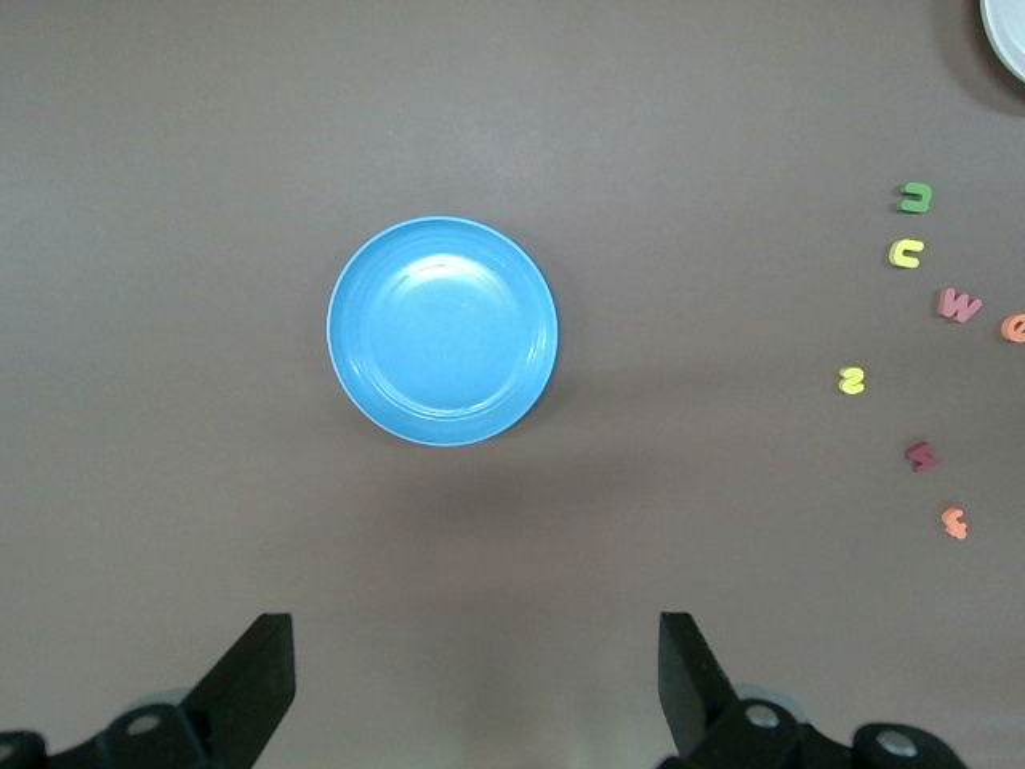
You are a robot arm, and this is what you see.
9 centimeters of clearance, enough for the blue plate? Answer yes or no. no
